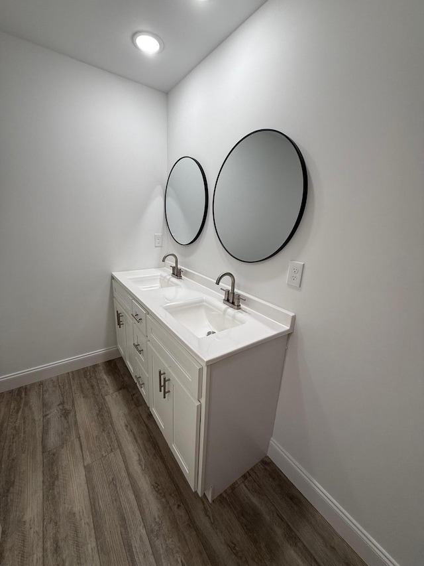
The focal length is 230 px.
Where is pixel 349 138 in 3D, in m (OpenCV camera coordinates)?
(0.55, -0.58, 0.92)

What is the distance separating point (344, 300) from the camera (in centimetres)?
99

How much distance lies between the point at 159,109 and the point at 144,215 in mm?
928

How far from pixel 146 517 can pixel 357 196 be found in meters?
1.74

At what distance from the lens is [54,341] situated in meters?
1.98

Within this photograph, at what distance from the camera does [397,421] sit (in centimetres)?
87

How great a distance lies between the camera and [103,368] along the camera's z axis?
2154 millimetres

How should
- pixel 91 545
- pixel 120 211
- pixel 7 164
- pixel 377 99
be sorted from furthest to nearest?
pixel 120 211
pixel 7 164
pixel 91 545
pixel 377 99

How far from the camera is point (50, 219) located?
1.75 metres

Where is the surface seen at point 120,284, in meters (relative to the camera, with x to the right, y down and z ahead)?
(-0.75, 0.01, 1.88)

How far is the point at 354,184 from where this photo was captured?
3.02ft

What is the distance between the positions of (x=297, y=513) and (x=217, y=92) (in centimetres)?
247

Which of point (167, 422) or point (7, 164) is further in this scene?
point (7, 164)

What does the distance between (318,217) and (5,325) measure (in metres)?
2.25

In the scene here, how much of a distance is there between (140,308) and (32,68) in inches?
68.5

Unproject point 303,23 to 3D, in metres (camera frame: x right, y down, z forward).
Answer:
(0.40, -1.15, 1.02)

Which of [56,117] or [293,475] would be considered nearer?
[293,475]

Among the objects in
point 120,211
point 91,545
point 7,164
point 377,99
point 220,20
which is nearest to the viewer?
point 377,99

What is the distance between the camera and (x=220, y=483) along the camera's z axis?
1211 millimetres

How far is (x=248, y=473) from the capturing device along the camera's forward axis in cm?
136

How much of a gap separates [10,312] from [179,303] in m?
1.36

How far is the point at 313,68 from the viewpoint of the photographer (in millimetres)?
1006

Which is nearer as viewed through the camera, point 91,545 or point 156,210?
point 91,545
